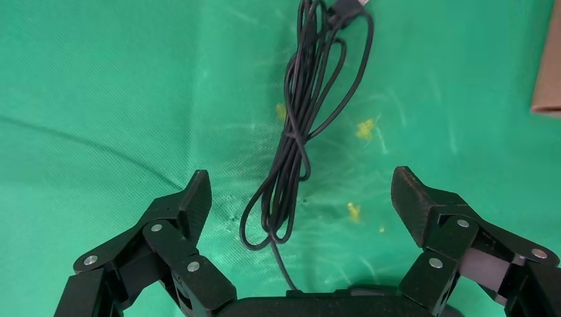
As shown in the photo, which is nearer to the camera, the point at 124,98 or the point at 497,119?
the point at 124,98

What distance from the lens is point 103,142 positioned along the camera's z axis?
15.7 centimetres

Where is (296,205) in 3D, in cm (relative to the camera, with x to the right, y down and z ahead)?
(0.9, 2.9, 19.0)

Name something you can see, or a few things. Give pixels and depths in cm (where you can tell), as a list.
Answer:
- cord [298, 131]
- box [548, 72]: 21.2 cm

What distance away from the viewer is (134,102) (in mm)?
158

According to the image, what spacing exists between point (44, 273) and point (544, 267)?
0.741 ft

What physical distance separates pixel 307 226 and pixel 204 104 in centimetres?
10.2

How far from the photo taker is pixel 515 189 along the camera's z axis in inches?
9.05

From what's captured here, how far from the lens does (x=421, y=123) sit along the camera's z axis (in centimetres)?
20.2

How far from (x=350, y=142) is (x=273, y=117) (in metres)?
0.06

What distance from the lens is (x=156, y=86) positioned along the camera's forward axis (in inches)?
6.27

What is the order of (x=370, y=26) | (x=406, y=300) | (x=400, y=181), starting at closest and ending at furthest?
(x=406, y=300)
(x=400, y=181)
(x=370, y=26)

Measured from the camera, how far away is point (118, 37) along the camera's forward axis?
15.1 centimetres

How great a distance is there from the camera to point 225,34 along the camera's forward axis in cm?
16.3

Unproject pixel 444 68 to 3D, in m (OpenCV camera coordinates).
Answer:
(0.114, -0.065, 0.200)

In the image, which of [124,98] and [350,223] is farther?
[350,223]

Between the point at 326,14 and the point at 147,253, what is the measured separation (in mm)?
159

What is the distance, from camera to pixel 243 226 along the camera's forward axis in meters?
0.18
